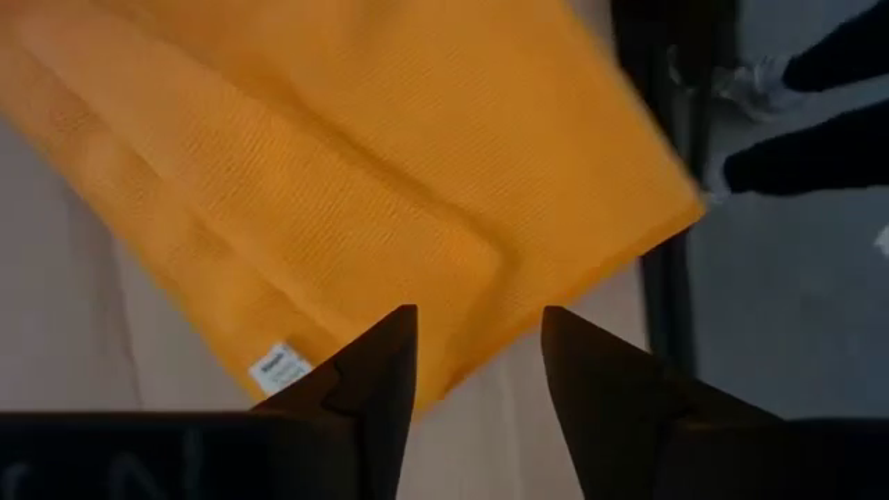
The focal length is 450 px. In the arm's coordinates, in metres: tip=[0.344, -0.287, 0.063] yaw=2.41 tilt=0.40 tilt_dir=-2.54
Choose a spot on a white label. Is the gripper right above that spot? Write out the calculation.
White label: pixel (282, 368)
Spot straight below the gripper: (462, 312)
Gap right in the picture: about -0.066 m
Gap up in the picture: about -0.021 m
Picture right, in the arm's axes = (cos(yaw), sin(yaw)) = (cos(2.41), sin(2.41)) = (-0.744, 0.668)
Picture up, in the arm's axes = (-sin(yaw), cos(yaw)) = (-0.668, -0.744)
Move = gap right * picture right + gap up * picture up = -0.066 * (-0.744, 0.668) + (-0.021) * (-0.668, -0.744) = (0.063, -0.028) m
New position = tip + move = (0.344, -0.287) + (0.063, -0.028) = (0.407, -0.315) m
Distance to move = sqrt(0.063^2 + (-0.028)^2) = 0.069 m
Lined up (within 0.02 m)? 0.069 >= 0.02, so no
